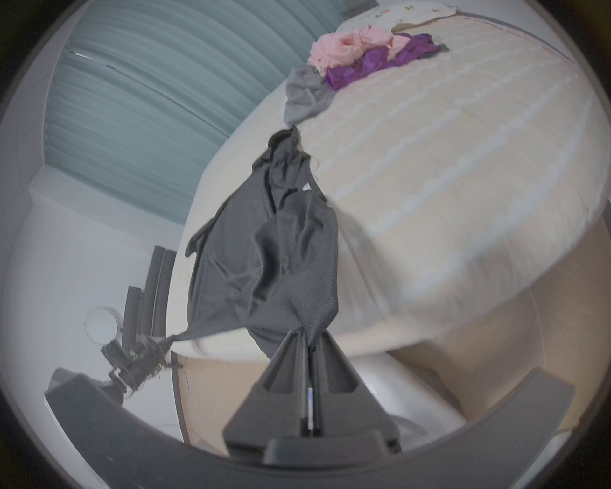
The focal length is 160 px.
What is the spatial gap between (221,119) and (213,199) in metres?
1.172

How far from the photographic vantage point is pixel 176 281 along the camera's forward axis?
685 mm

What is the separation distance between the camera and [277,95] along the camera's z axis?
0.719 metres

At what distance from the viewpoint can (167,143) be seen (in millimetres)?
1202

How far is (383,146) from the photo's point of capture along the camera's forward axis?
0.198 m

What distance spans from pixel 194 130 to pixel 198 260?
5.065 feet

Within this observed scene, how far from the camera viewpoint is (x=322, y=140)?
29.0 cm

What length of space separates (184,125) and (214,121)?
1.027 feet

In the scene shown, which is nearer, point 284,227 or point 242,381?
point 284,227

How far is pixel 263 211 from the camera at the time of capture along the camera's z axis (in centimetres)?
32.5

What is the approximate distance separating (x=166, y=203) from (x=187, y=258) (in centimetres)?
190.4

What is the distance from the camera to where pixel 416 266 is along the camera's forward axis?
136 millimetres

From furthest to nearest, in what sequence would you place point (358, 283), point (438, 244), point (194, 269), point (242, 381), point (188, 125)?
point (188, 125), point (242, 381), point (194, 269), point (358, 283), point (438, 244)

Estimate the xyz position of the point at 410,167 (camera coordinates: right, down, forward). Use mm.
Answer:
(125, -92, 165)

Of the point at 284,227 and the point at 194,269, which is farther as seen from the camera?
the point at 194,269

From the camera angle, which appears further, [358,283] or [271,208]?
[271,208]

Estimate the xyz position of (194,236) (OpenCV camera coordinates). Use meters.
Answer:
(-0.386, -0.029, 0.509)

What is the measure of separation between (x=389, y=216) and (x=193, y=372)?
7.039 ft

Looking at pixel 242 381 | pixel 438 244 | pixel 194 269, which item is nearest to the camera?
pixel 438 244

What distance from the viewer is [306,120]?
1.180 ft

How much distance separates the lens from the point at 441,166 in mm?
140

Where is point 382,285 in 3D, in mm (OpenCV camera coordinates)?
(77, 40, 152)

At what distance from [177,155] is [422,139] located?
209.4 centimetres
